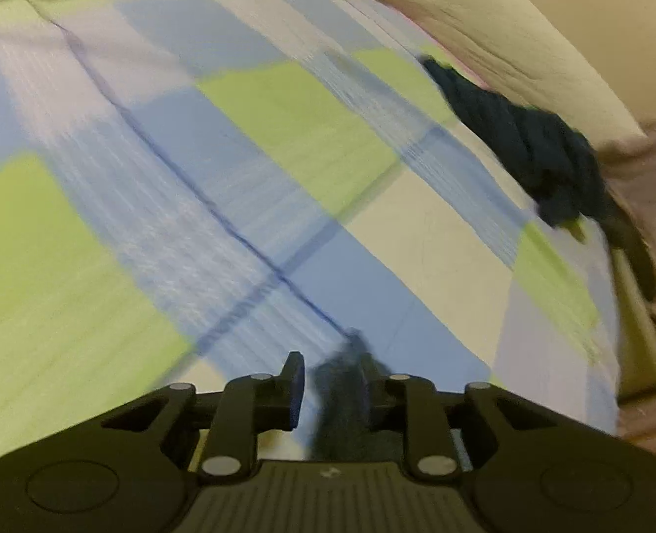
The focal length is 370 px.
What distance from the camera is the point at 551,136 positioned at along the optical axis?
1.659 feet

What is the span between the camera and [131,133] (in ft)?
0.752

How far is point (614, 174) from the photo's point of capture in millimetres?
697

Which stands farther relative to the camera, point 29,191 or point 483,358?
point 483,358

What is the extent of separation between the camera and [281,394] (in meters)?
0.100

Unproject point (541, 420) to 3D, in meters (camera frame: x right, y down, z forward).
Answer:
(0.051, 0.036, 0.073)

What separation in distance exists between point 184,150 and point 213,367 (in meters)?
0.155

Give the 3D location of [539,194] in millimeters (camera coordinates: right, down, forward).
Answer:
(344, -120, 532)

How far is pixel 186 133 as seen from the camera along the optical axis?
0.835 ft

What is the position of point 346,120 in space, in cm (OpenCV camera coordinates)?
(1.8, -14.9, 36.0)

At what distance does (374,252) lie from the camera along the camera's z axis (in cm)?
29.0

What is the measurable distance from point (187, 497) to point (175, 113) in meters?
0.277

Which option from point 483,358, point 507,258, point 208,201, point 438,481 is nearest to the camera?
point 438,481

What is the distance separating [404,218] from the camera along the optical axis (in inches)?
12.98

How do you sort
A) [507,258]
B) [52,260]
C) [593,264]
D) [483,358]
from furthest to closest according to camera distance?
[593,264]
[507,258]
[483,358]
[52,260]

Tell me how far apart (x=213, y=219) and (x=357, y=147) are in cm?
17.5

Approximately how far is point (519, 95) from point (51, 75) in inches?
35.40

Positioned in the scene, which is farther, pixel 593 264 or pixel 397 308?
pixel 593 264

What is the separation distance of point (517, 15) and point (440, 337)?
83.9cm

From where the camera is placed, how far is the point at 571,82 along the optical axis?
663 mm

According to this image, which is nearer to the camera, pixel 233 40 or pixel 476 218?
pixel 233 40

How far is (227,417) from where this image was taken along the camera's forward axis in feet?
0.262

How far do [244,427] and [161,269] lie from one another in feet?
0.501
